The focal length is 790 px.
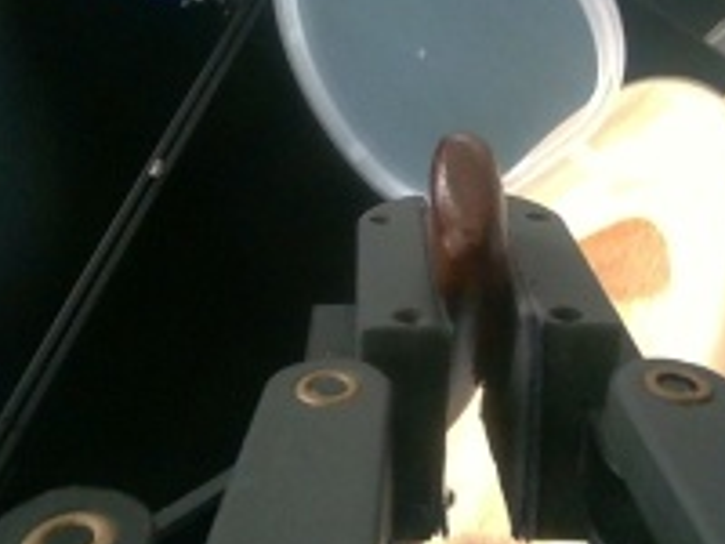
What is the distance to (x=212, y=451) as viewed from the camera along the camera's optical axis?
123.7 centimetres

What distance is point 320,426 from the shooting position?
0.067 metres

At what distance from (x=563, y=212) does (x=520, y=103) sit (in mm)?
41

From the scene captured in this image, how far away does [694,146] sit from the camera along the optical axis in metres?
0.203

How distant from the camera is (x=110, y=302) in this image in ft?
4.032

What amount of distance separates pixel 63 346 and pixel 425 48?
1031 mm

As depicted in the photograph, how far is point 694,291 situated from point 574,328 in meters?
0.116

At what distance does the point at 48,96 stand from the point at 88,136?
90 mm

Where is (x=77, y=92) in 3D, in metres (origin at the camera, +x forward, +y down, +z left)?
(1.298, -0.298, 0.470)

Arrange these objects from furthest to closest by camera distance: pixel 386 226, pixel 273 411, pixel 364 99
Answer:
pixel 364 99
pixel 386 226
pixel 273 411

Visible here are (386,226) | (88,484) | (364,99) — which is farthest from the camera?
(88,484)

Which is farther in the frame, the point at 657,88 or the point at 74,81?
the point at 74,81

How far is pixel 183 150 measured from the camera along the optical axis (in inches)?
52.40

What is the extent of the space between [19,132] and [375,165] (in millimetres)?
1068

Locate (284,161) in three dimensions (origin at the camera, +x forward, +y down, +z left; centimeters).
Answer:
(140.2, -19.9, 13.8)

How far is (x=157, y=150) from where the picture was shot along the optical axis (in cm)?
131.3

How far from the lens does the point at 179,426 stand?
4.025 feet

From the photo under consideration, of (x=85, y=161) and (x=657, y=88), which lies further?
(x=85, y=161)

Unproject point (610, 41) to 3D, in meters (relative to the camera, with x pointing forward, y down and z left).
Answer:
(0.215, -0.064, -0.070)

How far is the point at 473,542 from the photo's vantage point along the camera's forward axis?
228mm

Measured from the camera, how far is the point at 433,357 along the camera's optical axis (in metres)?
0.081

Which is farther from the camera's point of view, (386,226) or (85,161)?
(85,161)

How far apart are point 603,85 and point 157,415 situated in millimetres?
1093
